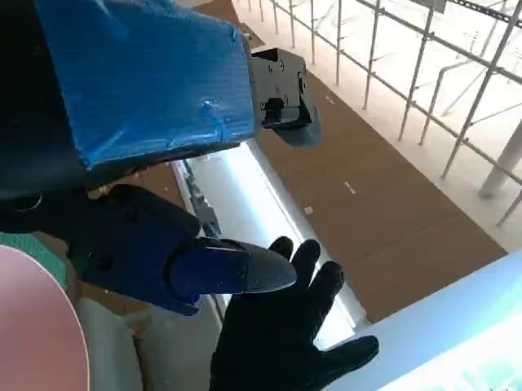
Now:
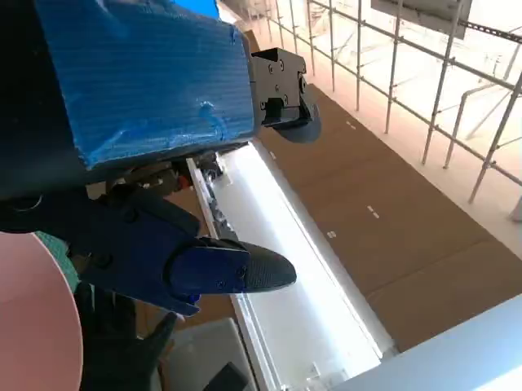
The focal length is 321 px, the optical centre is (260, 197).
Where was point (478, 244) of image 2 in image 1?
[448, 219]
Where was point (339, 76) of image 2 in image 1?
[319, 48]
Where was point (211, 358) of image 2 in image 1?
[189, 333]
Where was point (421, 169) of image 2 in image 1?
[397, 145]
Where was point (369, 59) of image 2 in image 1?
[350, 31]
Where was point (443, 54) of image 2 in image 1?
[423, 28]
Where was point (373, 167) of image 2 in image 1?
[351, 143]
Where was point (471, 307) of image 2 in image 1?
[439, 278]
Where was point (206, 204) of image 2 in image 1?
[183, 179]
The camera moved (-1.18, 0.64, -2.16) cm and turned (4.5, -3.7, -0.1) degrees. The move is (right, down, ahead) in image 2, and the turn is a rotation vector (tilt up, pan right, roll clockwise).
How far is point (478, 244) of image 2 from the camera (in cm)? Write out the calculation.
Same point in image 1: (448, 219)
Lens distortion: small
With the camera's turn undone = (448, 219) rotated by (-4.5, 3.7, 0.1) degrees = (479, 246)
Disparity in y = 246 - 244 = 2 px, too small to triangulate
Depth by eye: about 212.4 cm
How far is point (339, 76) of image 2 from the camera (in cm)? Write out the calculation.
Same point in image 1: (319, 48)
Lens distortion: small
With the camera's turn undone = (319, 48) rotated by (-4.5, 3.7, 0.1) degrees = (339, 76)
Disparity in x = 339 - 339 = 0 px, too small to triangulate
Depth by eye: about 399.1 cm
